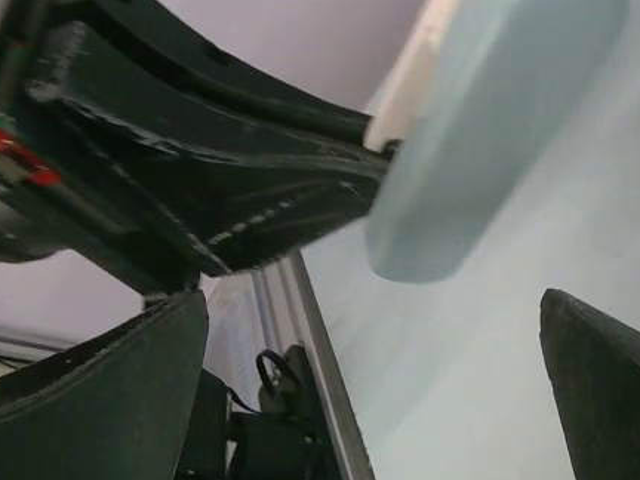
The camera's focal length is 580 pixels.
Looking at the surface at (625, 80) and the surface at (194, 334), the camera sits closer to the surface at (194, 334).
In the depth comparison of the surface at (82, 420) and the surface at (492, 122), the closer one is the surface at (82, 420).
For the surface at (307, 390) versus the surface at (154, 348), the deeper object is the surface at (307, 390).
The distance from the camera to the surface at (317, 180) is 192 mm.
